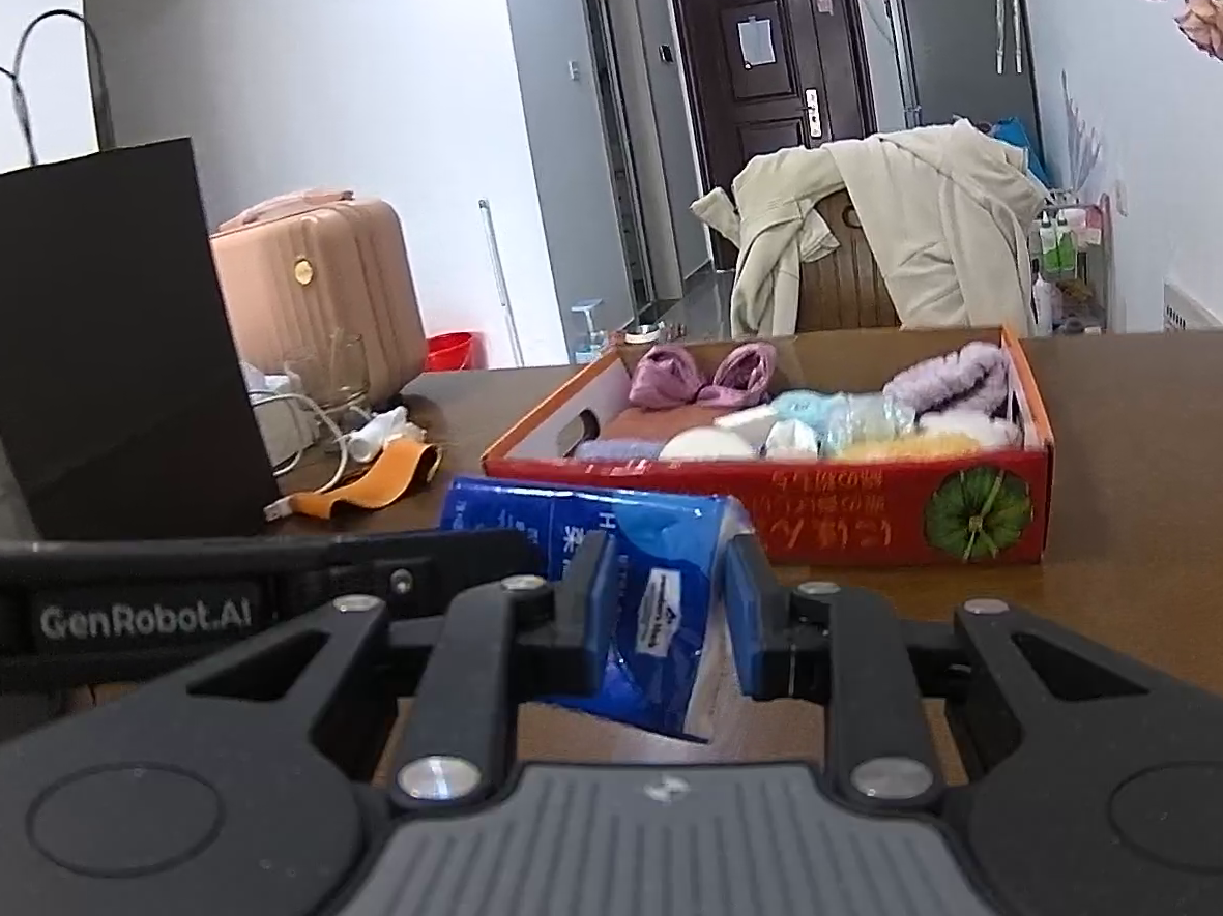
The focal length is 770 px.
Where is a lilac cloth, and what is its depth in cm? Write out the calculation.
Location: (669, 378)
Opposite edges: (634, 377), (772, 375)
Span in the image = √((772 - 634)² + (377 - 375)²) = 138 px
True span ≈ 10.7 cm
Depth = focal length · true span / span in the image = 770 · 10.7 / 138 = 59.7 cm
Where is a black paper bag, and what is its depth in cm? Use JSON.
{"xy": [59, 308], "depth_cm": 38.4}
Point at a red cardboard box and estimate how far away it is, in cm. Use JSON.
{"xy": [894, 513], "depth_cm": 38.5}
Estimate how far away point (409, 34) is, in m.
2.89
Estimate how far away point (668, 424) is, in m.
0.57
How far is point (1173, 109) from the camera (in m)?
1.19
